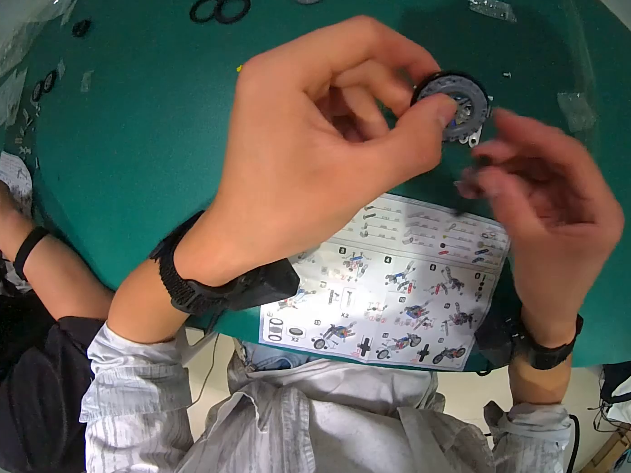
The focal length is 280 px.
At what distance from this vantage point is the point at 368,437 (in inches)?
9.97

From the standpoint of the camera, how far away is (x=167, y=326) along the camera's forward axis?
0.719ft

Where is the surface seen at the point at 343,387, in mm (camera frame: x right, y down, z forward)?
(39, 207, 344)

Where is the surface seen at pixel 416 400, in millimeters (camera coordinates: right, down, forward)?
(162, 259, 367)

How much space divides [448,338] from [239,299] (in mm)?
211

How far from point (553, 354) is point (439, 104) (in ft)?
0.703

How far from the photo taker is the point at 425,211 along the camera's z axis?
230 millimetres

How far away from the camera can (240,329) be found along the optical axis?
27.4 cm

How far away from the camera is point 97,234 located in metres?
0.261

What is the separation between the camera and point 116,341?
204mm

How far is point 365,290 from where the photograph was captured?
0.247 m

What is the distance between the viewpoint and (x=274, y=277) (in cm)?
20.3

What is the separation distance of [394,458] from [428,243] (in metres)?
0.233

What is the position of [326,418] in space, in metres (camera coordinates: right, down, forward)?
(0.013, 0.221, 0.287)

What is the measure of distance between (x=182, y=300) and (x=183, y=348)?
626mm

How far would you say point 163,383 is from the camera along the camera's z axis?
0.696 feet
